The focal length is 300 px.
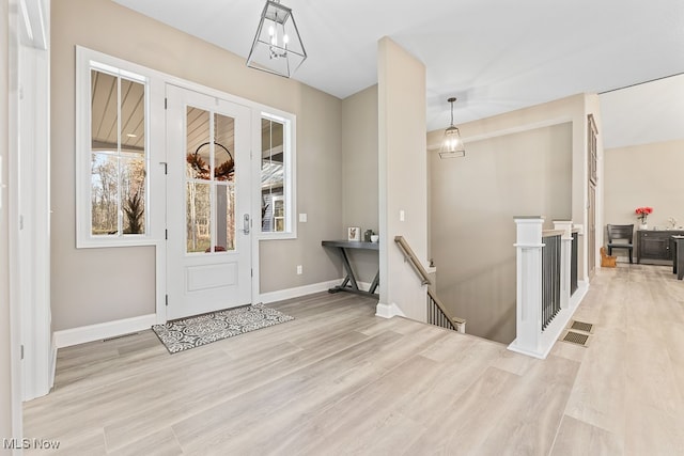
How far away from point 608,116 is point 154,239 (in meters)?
8.03

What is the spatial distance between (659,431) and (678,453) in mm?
147

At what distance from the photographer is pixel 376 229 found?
4.16m

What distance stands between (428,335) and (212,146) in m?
2.93

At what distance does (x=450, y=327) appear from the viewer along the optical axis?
4039mm

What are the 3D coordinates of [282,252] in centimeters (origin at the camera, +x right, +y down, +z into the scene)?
(-77, 32, 389)

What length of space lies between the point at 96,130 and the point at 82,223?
2.69 feet

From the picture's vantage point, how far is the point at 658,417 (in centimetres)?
153

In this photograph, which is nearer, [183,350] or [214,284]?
[183,350]

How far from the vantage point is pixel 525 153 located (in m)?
5.22

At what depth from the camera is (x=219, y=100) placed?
334 cm

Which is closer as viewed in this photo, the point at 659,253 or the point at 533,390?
the point at 533,390

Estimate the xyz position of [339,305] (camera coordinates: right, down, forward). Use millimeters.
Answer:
(-32, 932, 3562)

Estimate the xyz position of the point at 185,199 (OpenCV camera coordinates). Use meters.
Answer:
(-1.61, -0.30, 3.07)

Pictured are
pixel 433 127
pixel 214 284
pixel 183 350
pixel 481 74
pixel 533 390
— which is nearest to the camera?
pixel 533 390

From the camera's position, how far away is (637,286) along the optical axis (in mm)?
4566

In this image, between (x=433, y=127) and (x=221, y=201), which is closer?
(x=221, y=201)

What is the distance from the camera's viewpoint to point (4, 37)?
1.01m

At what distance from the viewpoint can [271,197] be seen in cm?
387

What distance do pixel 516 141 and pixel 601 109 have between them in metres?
1.84

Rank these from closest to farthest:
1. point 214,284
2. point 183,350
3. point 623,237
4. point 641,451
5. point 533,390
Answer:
point 641,451 → point 533,390 → point 183,350 → point 214,284 → point 623,237

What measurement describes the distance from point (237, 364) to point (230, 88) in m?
2.94

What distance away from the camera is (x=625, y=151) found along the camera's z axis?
24.7 feet
